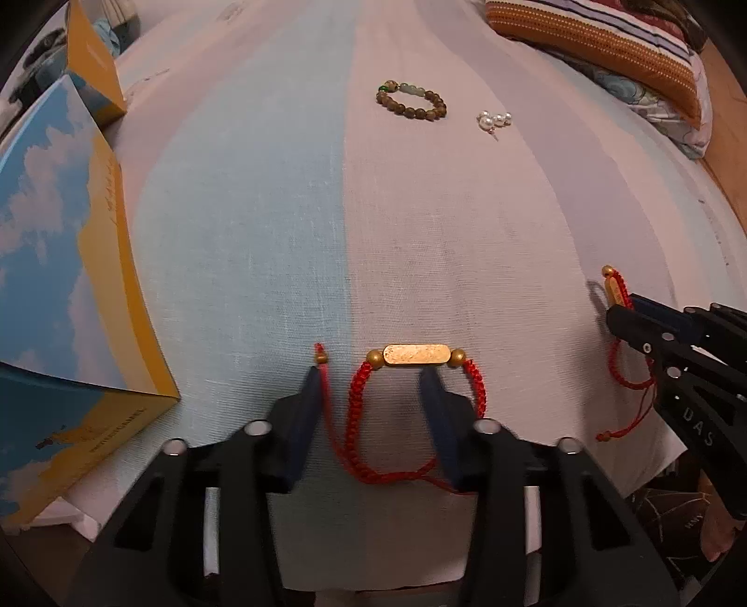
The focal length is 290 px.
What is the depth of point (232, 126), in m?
0.174
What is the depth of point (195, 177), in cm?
15.3
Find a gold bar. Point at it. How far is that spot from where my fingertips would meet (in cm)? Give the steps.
Where the fingertips would meet: pixel (370, 381), depth ≈ 13.1 cm
Gold bar: pixel (398, 353), depth ≈ 11.9 cm
Forward = object depth − fingertip depth = 11.9 − 13.1 = -1.2 cm
Right of the fingertips ≈ 1.1 cm
Down from the fingertips ≈ -1.5 cm
Distance = √(forward² + right² + down²) = √((-1.2)² + 1.1² + (-1.5)²) = 2.2 cm
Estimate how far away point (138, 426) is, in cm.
9.6
